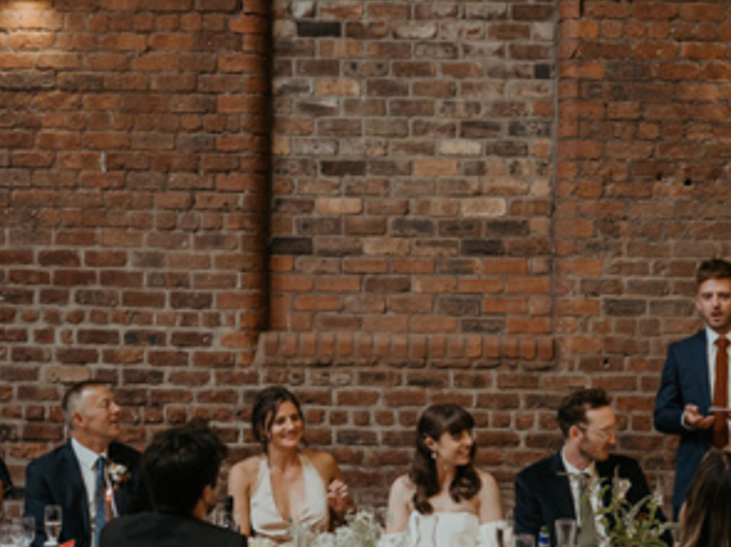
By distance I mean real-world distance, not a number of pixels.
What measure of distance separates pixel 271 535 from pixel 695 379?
6.17 feet

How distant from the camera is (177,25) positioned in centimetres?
641

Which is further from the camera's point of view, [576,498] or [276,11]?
[276,11]

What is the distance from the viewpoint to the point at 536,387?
626 centimetres

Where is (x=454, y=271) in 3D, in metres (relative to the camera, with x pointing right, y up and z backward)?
(0.43, 0.01, -6.41)

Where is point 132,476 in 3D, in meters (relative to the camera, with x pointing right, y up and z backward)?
(-0.91, -0.80, -5.40)

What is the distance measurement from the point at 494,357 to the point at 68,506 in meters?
2.06

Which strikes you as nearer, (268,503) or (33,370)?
(268,503)

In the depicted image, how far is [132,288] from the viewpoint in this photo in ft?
21.1

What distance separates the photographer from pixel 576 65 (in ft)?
20.4

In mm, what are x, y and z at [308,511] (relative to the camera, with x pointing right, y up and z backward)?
(-225, -952, -5402)

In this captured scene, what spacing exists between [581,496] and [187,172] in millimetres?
2570

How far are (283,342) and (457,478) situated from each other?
1.46 m

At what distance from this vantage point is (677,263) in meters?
6.18

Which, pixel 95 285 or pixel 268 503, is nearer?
pixel 268 503

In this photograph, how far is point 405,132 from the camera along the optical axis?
6.46 m

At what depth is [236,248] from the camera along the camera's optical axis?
639 cm

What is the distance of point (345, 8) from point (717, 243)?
6.79 ft

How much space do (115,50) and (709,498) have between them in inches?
156

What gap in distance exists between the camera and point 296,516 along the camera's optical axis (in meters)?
5.42

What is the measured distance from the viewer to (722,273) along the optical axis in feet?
18.0
